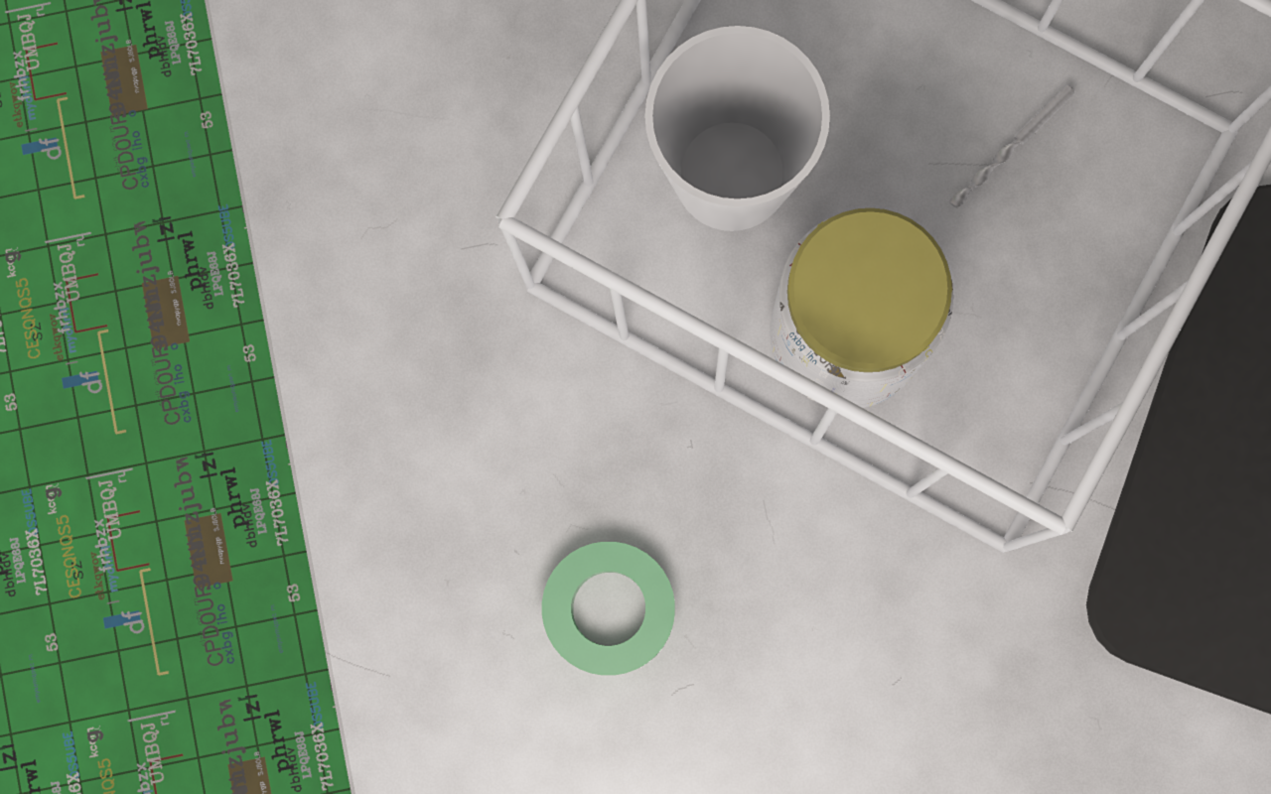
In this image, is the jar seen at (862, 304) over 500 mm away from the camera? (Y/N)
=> Y.
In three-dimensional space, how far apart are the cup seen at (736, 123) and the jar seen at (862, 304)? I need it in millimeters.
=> 162
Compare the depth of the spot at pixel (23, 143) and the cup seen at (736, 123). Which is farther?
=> spot at pixel (23, 143)
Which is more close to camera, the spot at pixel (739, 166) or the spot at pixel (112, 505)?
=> spot at pixel (739, 166)
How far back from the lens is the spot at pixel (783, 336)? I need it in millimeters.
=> 880
